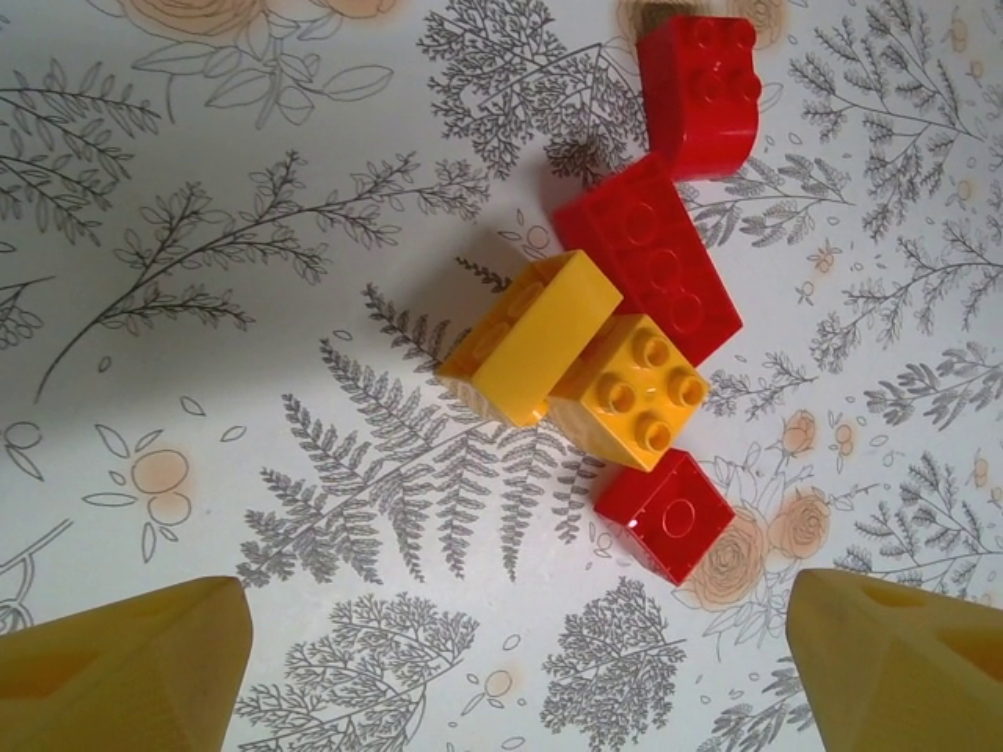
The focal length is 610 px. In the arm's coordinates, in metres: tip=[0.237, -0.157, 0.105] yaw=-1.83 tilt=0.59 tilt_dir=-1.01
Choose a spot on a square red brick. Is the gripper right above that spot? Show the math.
Square red brick: at (701, 96)
Going straight down, the gripper lands at: (384, 488)
Gap right in the image: about 0.098 m
Gap up in the image: about 0.119 m
Image right, in the arm's axes = (cos(yaw), sin(yaw)) = (cos(-1.83), sin(-1.83)) = (-0.256, -0.967)
Image up, in the arm's axes = (-sin(yaw), cos(yaw)) = (0.967, -0.256)
Move = gap right * image right + gap up * image up = 0.098 * (-0.256, -0.967) + 0.119 * (0.967, -0.256) = (0.090, -0.125) m
New position = tip + move = (0.237, -0.157) + (0.090, -0.125) = (0.327, -0.282) m
Length of the move = sqrt(0.090^2 + (-0.125)^2) = 0.154 m
Lined up (within 0.02 m)? 0.154 >= 0.02, so no
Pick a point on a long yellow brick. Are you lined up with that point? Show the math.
Long yellow brick: at (530, 337)
Going straight down, the gripper lands at: (384, 488)
Gap right in the image: about 0.032 m
Gap up in the image: about 0.043 m
Image right, in the arm's axes = (cos(yaw), sin(yaw)) = (cos(-1.83), sin(-1.83)) = (-0.256, -0.967)
Image up, in the arm's axes = (-sin(yaw), cos(yaw)) = (0.967, -0.256)
Move = gap right * image right + gap up * image up = 0.032 * (-0.256, -0.967) + 0.043 * (0.967, -0.256) = (0.033, -0.042) m
New position = tip + move = (0.237, -0.157) + (0.033, -0.042) = (0.270, -0.199) m
Length of the move = sqrt(0.033^2 + (-0.042)^2) = 0.053 m
Lined up (within 0.02 m)? 0.053 >= 0.02, so no
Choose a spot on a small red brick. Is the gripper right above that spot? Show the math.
Small red brick: at (666, 514)
Going straight down, the gripper lands at: (384, 488)
Gap right in the image: about 0.084 m
Gap up in the image: about -0.013 m
Image right, in the arm's axes = (cos(yaw), sin(yaw)) = (cos(-1.83), sin(-1.83)) = (-0.256, -0.967)
Image up, in the arm's axes = (-sin(yaw), cos(yaw)) = (0.967, -0.256)
Move = gap right * image right + gap up * image up = 0.084 * (-0.256, -0.967) + (-0.013) * (0.967, -0.256) = (-0.034, -0.078) m
New position = tip + move = (0.237, -0.157) + (-0.034, -0.078) = (0.203, -0.235) m
Length of the move = sqrt((-0.034)^2 + (-0.078)^2) = 0.085 m
Lined up (within 0.02 m)? 0.085 >= 0.02, so no
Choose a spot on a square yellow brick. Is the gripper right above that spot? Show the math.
Square yellow brick: at (633, 392)
Going straight down, the gripper lands at: (384, 488)
Gap right in the image: about 0.057 m
Gap up in the image: about 0.027 m
Image right, in the arm's axes = (cos(yaw), sin(yaw)) = (cos(-1.83), sin(-1.83)) = (-0.256, -0.967)
Image up, in the arm's axes = (-sin(yaw), cos(yaw)) = (0.967, -0.256)
Move = gap right * image right + gap up * image up = 0.057 * (-0.256, -0.967) + 0.027 * (0.967, -0.256) = (0.012, -0.062) m
New position = tip + move = (0.237, -0.157) + (0.012, -0.062) = (0.249, -0.219) m
Length of the move = sqrt(0.012^2 + (-0.062)^2) = 0.063 m
Lined up (within 0.02 m)? 0.063 >= 0.02, so no
